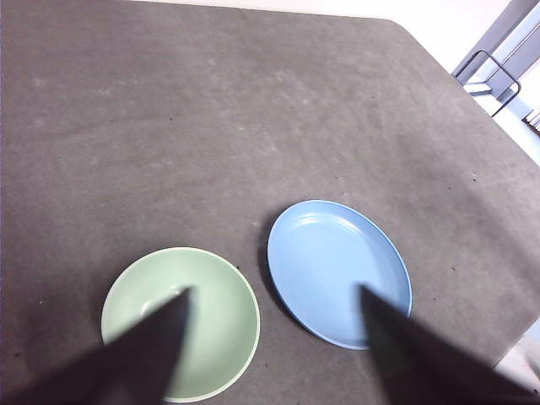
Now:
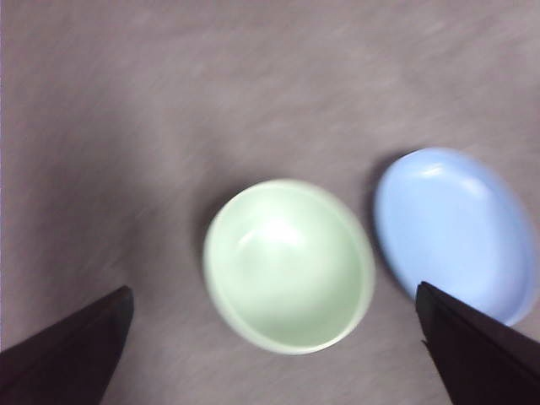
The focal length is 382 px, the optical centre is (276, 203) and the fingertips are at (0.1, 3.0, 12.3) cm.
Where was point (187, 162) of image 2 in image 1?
[86, 246]
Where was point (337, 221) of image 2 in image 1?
[230, 274]
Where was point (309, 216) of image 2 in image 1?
[205, 274]
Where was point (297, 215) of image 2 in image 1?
[194, 275]
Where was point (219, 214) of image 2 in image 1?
[114, 284]
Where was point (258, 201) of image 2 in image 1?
[155, 266]
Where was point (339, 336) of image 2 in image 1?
[237, 375]
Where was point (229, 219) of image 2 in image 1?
[126, 287]
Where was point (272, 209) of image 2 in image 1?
[169, 273]
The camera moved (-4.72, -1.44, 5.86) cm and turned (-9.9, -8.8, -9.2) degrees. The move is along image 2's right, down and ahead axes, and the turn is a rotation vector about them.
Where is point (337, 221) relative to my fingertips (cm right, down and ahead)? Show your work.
Same point in image 1: (230, 274)
Lens distortion: small
Corrected for the turn = (230, 274) rotated by (9.9, 8.8, 9.2) degrees = (284, 204)
Shift in x = 284 - 337 = -53 px
Pixels from centre = 284 - 276 = 8 px
Depth = (focal length * move right - pixels from centre * move ahead) / shift = (382 * (-4.72) - 8 * 5.86) / (-53) = (-1803.04 - 46.88) / (-53) = -1849.92 / (-53) = 34.9 cm
Right of the camera = (x - centre x) * depth / focal length = (337 - 276) * 34.9 / 382 = 5.6 cm
Down from the camera = (y - centre y) * depth / focal length = (221 - 203) * 34.9 / 382 = 1.6 cm
From the fingertips = (right, down, depth) - fingertips = (5.6, 1.6, 34.9) - (0.1, 3.0, 12.3) = (5.5, -1.4, 22.6) cm
Is that point where the fingertips would close? no
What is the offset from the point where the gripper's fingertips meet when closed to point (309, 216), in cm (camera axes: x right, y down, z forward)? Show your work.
Same point in image 1: (205, 274)
Lens distortion: small
Corrected for the turn = (205, 274) rotated by (9.9, 8.8, 9.2) degrees = (260, 200)
Shift in x = 260 - 309 = -49 px
Pixels from centre = 260 - 276 = -16 px
Depth = (focal length * move right - pixels from centre * move ahead) / shift = (382 * (-4.72) - (-16) * 5.86) / (-49) = (-1803.04 - (-93.76)) / (-49) = -1709.28 / (-49) = 34.9 cm
Right of the camera = (x - centre x) * depth / focal length = (309 - 276) * 34.9 / 382 = 3.0 cm
Down from the camera = (y - centre y) * depth / focal length = (216 - 203) * 34.9 / 382 = 1.2 cm
From the fingertips = (right, down, depth) - fingertips = (3.0, 1.2, 34.9) - (0.1, 3.0, 12.3) = (2.9, -1.8, 22.6) cm
Is that point where the fingertips would close? no
